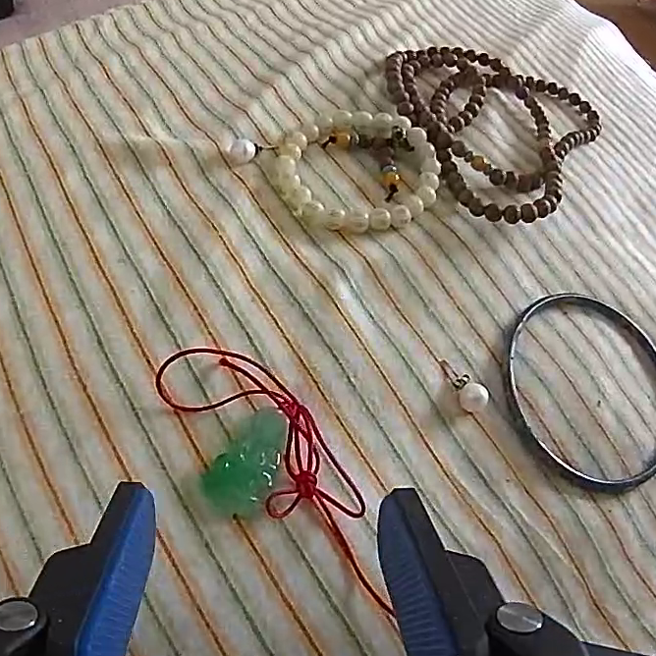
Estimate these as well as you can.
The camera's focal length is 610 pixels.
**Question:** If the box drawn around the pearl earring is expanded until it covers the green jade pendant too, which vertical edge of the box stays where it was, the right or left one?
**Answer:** right

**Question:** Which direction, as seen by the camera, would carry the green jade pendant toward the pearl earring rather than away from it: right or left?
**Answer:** right

